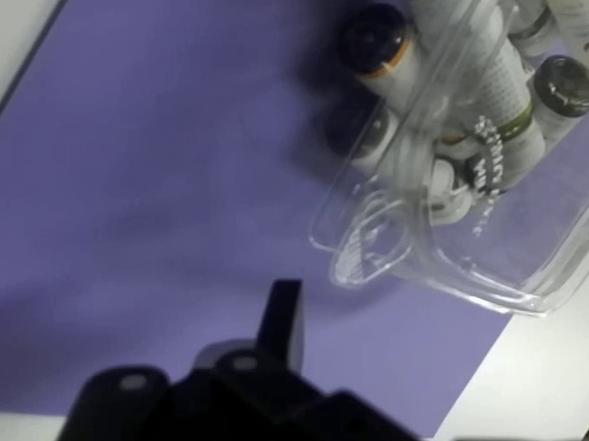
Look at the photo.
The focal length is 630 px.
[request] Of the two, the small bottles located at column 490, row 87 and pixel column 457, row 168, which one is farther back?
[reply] Pixel column 457, row 168, it's more distant.
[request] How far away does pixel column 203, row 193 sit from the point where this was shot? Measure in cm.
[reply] It's about 20.9 cm away.
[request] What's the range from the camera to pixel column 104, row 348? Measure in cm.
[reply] 21.5 cm.
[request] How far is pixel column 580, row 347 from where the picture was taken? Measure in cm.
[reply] The depth is 51.8 cm.
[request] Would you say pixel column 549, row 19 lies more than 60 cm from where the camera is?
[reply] no
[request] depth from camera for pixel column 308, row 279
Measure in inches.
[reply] Roughly 10.3 in.
